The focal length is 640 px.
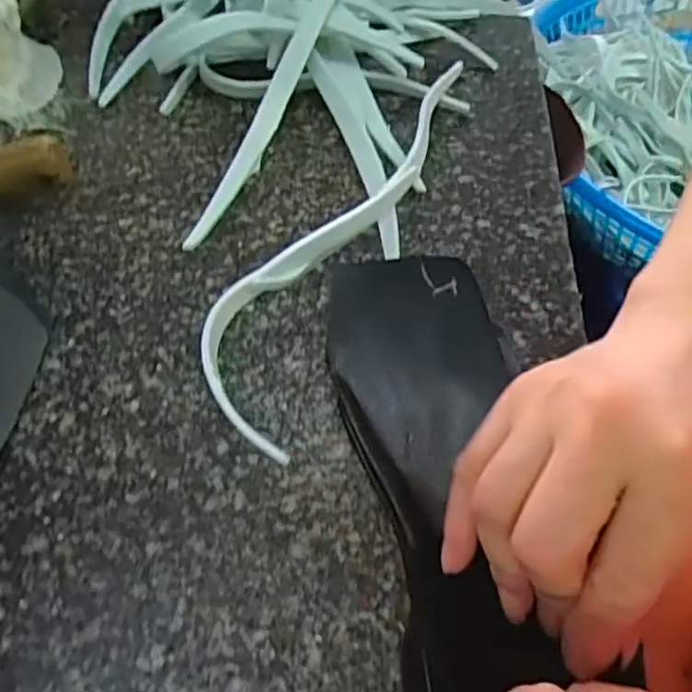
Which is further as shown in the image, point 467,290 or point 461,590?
point 467,290

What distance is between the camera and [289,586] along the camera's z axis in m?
0.23

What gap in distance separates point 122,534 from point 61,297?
0.12 metres

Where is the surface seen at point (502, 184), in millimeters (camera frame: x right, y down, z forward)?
(88, -90, 356)

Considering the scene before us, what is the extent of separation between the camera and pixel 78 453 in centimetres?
25.9

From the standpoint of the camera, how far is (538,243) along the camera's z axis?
33.2 centimetres

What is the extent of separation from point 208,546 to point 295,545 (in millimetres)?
33

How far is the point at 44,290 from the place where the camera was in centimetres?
30.4

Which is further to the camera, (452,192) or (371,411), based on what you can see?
(452,192)

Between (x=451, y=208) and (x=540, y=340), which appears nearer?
(x=540, y=340)

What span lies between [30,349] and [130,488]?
84 mm

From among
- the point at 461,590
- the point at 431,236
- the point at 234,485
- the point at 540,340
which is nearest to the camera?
the point at 461,590

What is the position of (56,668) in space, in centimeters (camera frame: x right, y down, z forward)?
(-9.8, 10.9, 21.6)

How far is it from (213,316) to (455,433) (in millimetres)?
117

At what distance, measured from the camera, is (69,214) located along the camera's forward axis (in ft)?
1.08

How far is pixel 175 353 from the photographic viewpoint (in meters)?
0.29

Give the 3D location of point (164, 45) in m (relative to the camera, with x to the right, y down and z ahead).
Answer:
(-0.103, -0.170, 0.361)

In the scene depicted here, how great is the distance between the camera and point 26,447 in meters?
0.26

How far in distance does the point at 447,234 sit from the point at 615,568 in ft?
0.63

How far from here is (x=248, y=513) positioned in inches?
9.77

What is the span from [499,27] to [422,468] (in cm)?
33.7

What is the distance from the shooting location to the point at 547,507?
192 millimetres

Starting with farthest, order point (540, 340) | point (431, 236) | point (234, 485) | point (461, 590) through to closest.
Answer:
1. point (431, 236)
2. point (540, 340)
3. point (234, 485)
4. point (461, 590)
